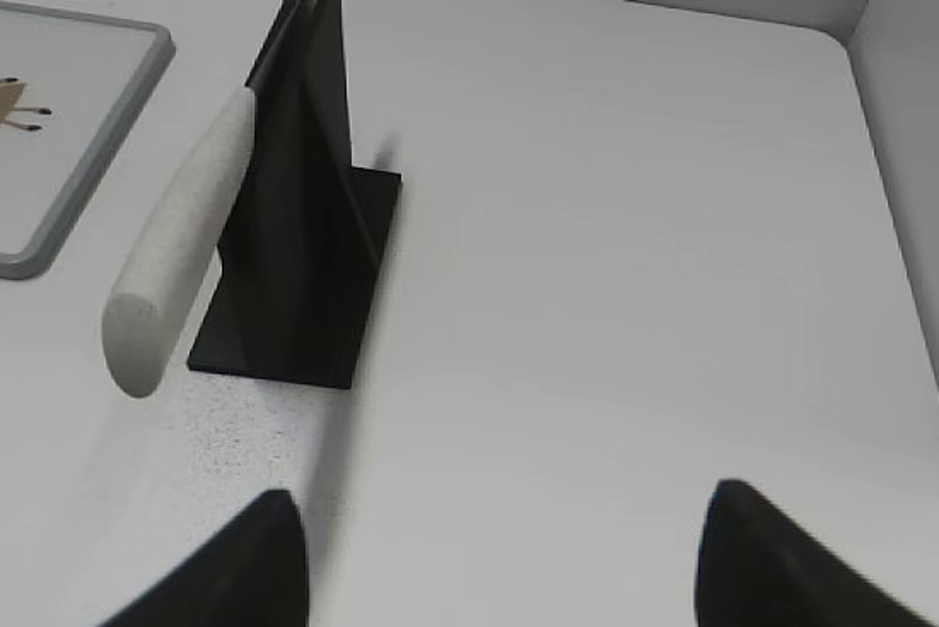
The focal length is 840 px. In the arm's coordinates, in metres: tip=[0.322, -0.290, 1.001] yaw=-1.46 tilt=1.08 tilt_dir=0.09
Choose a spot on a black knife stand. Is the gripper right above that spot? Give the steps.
Black knife stand: pixel (301, 222)
Spot straight below the gripper: below the picture
Gap right in the picture: about -0.085 m
Gap up in the picture: about 0.247 m
Picture right, in the arm's axes = (cos(yaw), sin(yaw)) = (cos(-1.46), sin(-1.46)) = (0.111, -0.994)
Picture up, in the arm's axes = (-sin(yaw), cos(yaw)) = (0.994, 0.111)
Move = gap right * picture right + gap up * picture up = -0.085 * (0.111, -0.994) + 0.247 * (0.994, 0.111) = (0.236, 0.112) m
New position = tip + move = (0.322, -0.290) + (0.236, 0.112) = (0.558, -0.178) m
Length of the move = sqrt(0.236^2 + 0.112^2) = 0.261 m
Lined up (within 0.02 m)? 0.261 >= 0.02, so no
